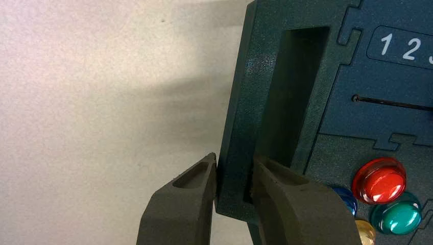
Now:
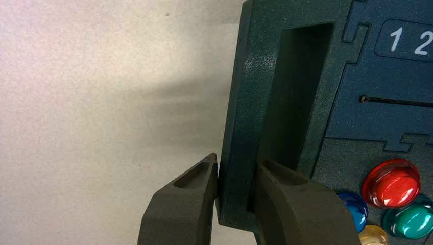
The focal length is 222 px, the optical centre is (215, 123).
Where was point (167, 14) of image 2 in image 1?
[162, 20]
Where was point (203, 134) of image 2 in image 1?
[200, 134]
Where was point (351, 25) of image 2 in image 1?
moved
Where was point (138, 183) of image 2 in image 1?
[138, 182]
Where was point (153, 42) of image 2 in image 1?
[150, 47]
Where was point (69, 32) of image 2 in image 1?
[71, 39]
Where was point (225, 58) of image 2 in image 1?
[219, 61]
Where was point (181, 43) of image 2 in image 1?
[176, 48]
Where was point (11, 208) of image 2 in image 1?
[18, 207]
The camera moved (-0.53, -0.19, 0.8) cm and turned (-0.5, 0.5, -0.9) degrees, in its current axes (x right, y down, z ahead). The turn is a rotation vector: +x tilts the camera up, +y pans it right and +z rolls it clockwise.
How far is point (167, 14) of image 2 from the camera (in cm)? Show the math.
Same point in image 1: (162, 20)
Lens distortion: small
With the camera's turn undone = (162, 20) rotated by (0.5, -0.5, 0.9) degrees = (161, 17)
Parallax in x = 161 − 167 = -6 px, too small to triangulate
Depth by eye ≈ 14.9 cm
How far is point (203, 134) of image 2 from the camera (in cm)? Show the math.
Same point in image 1: (200, 134)
Lens distortion: small
With the camera's turn undone = (200, 134) rotated by (0.5, -0.5, 0.9) degrees = (198, 132)
Parallax in x = 198 − 203 = -5 px, too small to triangulate
Depth by eye ≈ 18.9 cm
